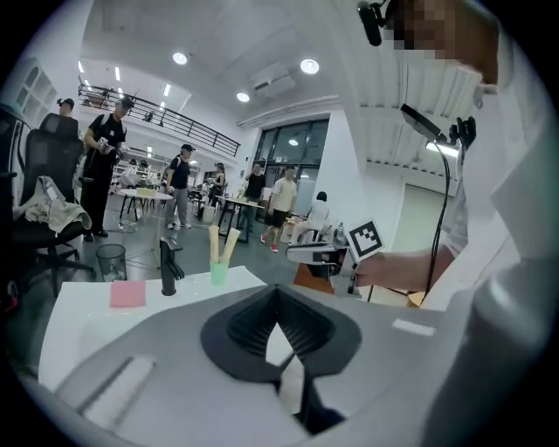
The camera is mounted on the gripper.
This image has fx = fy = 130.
sensor-to-point at (x=351, y=222) distance (centimeters) = 325
sensor-to-point at (x=215, y=145) distance (centimeters) = 543
sensor-to-point at (x=272, y=107) distance (centimeters) = 482
sensor-to-point at (x=330, y=121) distance (centimeters) = 357
